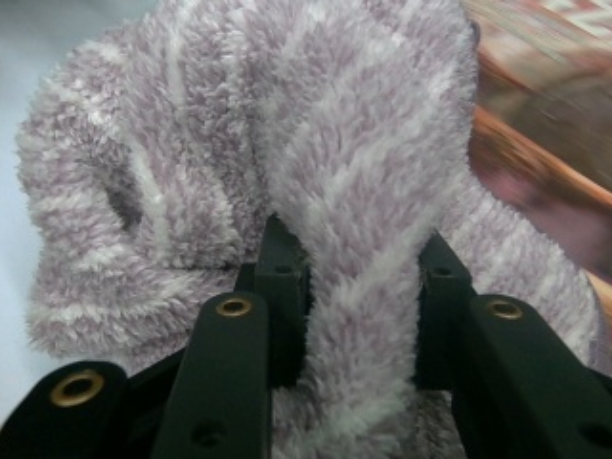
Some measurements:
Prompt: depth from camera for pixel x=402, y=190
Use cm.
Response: about 8.0 centimetres

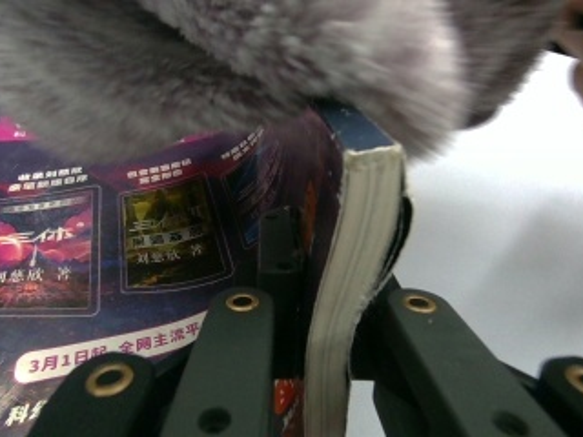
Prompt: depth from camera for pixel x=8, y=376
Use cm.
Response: about 11.8 centimetres

